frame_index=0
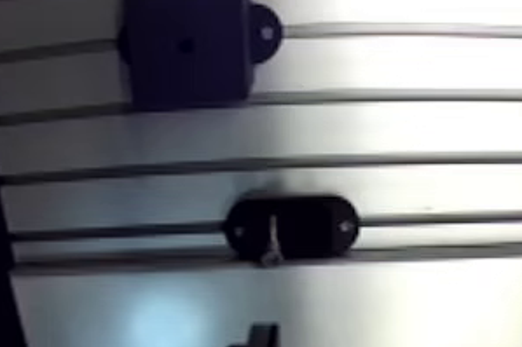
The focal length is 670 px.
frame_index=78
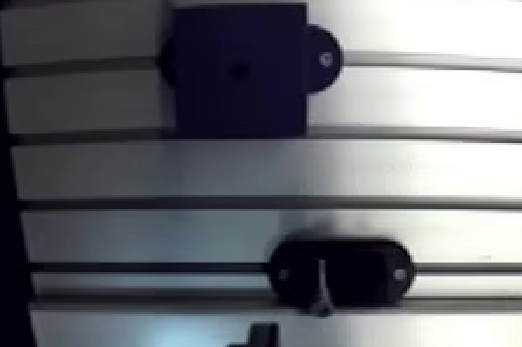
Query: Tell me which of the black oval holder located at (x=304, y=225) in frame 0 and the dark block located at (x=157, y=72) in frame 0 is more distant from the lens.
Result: black oval holder
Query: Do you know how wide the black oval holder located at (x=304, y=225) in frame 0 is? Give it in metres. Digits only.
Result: 0.051
